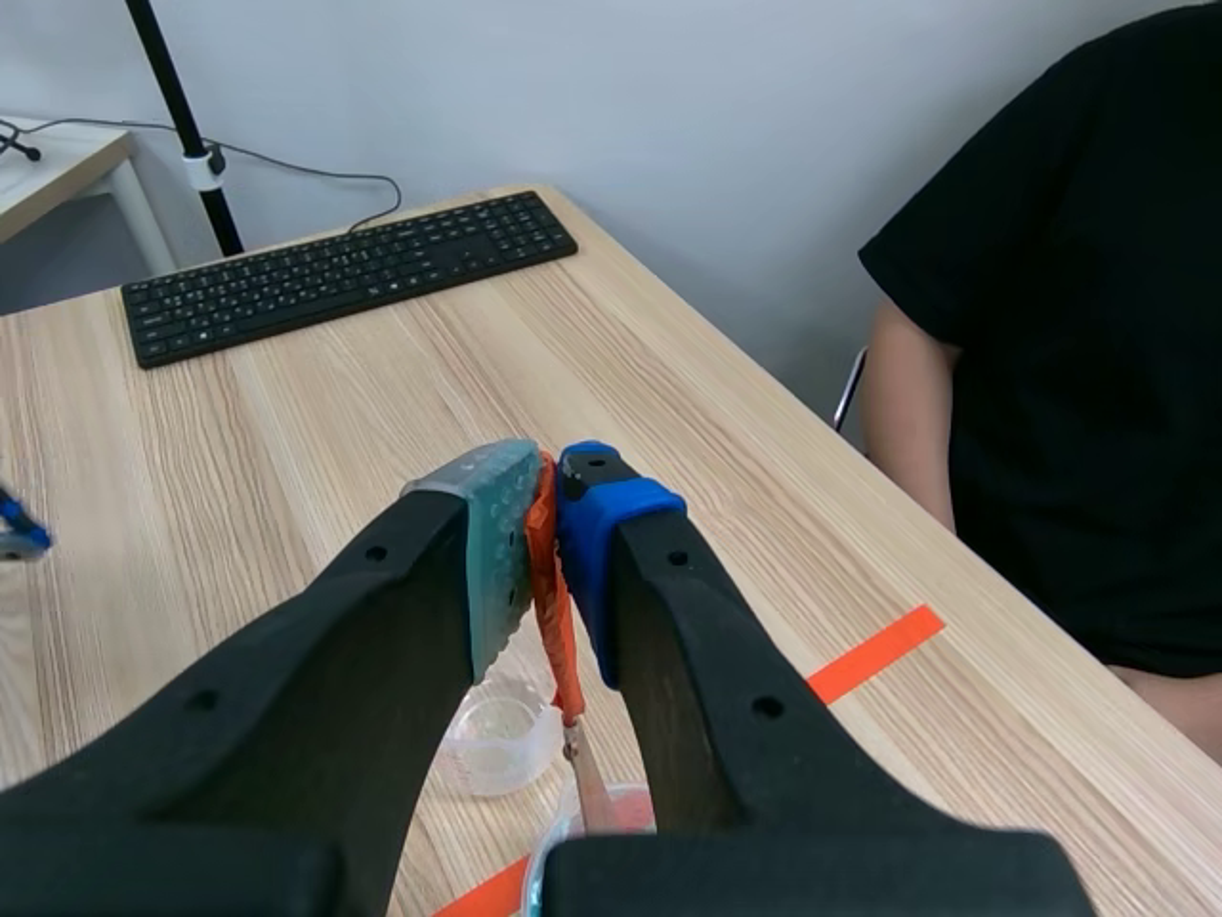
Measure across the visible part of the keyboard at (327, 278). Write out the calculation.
Physical size ≈ 41.9 cm
Opposite edges: (131, 328), (558, 221)
Apparent size = √((558 - 131)² + (328 - 221)²) = 440 px
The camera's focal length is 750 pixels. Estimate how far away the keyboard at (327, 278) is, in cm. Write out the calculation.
Distance = focal length × physical size / apparent size = 750 × 41.9 / 440 = 71.4 cm
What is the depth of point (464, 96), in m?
0.833
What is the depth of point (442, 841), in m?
0.392
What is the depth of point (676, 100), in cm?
80.1
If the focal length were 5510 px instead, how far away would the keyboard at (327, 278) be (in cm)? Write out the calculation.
Distance = focal length × physical size / apparent size = 5510 × 41.9 / 440 = 524.7 cm
